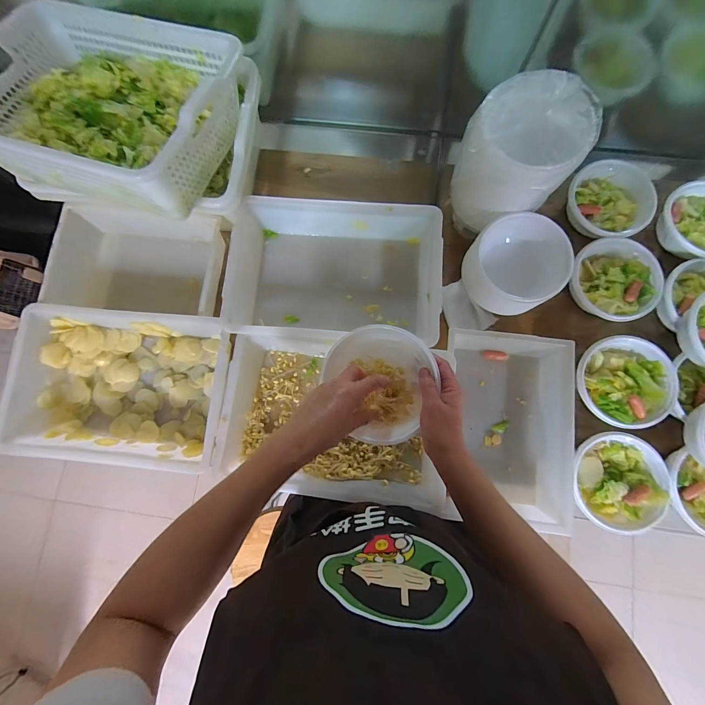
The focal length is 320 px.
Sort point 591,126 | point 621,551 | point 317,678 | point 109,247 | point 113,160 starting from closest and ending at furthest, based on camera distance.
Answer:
1. point 317,678
2. point 591,126
3. point 113,160
4. point 109,247
5. point 621,551

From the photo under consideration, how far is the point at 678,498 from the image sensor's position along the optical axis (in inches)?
22.35

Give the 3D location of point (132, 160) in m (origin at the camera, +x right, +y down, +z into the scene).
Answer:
(-0.374, -0.326, 0.544)

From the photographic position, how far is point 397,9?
0.764m

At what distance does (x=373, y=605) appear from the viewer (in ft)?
0.683

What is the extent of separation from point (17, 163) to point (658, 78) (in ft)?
4.075

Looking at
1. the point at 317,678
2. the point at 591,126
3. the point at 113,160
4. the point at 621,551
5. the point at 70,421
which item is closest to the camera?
the point at 317,678

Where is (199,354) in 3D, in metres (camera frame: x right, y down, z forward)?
(-0.318, 0.003, 0.666)

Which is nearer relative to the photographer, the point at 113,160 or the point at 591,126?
the point at 591,126

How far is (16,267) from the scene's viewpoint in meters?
1.379

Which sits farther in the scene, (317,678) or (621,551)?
(621,551)

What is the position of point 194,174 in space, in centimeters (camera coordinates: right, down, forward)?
(-26.3, -29.7, 53.6)

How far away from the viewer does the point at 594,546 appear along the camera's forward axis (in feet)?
4.457

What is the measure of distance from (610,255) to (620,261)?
0.022 m

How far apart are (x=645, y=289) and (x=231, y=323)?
80.7 centimetres

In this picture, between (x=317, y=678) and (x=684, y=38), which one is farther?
(x=684, y=38)

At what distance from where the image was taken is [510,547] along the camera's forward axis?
1.127 feet

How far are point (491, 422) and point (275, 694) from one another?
0.582 metres

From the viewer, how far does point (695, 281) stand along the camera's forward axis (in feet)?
2.008

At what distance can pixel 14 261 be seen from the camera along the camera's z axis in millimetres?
1383

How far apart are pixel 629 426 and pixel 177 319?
33.85 inches

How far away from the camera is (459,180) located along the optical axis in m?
0.596

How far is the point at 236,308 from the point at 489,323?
20.08 inches
